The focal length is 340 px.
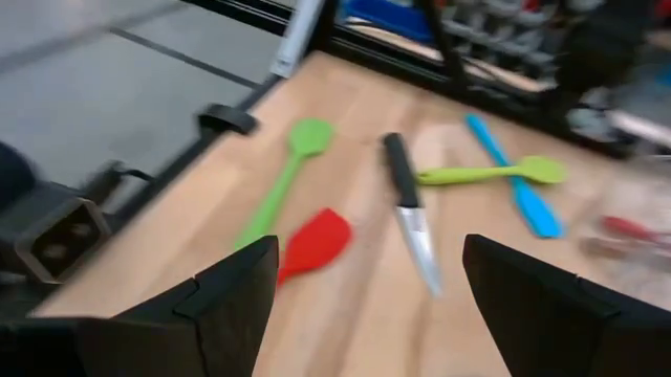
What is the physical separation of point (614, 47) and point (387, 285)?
38.5 centimetres

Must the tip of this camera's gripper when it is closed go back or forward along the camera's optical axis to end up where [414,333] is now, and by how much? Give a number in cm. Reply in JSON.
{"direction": "forward", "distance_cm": 13.2}

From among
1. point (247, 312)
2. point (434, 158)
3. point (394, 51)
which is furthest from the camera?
point (394, 51)

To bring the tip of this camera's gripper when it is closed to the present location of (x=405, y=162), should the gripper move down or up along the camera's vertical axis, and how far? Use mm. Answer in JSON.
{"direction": "up", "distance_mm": 45}

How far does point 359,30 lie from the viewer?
1.792 feet

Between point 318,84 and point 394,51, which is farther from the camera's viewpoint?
point 394,51

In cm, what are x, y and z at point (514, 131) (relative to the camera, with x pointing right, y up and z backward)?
(24.7, 7.9, -46.9)

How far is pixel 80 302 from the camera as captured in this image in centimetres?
21.0

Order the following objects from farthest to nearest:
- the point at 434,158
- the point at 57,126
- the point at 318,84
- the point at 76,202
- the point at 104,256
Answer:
the point at 57,126, the point at 318,84, the point at 434,158, the point at 104,256, the point at 76,202

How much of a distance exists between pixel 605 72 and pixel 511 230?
9.59 inches

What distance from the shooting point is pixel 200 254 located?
0.814 ft

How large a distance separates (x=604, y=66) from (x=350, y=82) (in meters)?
0.31

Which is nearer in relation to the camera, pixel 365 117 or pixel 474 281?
pixel 474 281

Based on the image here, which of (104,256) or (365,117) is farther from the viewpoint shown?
(365,117)

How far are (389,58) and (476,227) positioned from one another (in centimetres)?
29.9

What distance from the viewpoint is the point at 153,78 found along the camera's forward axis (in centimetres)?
176.2

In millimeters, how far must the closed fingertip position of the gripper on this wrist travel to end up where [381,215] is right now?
204

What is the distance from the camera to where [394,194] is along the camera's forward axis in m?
0.33

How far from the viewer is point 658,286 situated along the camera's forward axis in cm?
32.3

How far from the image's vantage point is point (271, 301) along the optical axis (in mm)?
98

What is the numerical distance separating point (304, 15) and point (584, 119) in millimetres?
419

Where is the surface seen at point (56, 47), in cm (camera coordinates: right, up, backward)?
(-148.1, 74.3, -176.4)

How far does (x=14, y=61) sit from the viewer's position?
5.301ft

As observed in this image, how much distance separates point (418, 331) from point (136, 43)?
2308 millimetres

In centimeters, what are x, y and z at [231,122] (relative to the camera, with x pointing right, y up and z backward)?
(-10.8, 6.8, -34.5)

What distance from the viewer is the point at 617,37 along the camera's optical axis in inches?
14.99

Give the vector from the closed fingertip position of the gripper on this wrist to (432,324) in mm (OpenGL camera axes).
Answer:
(60, -82, -140)
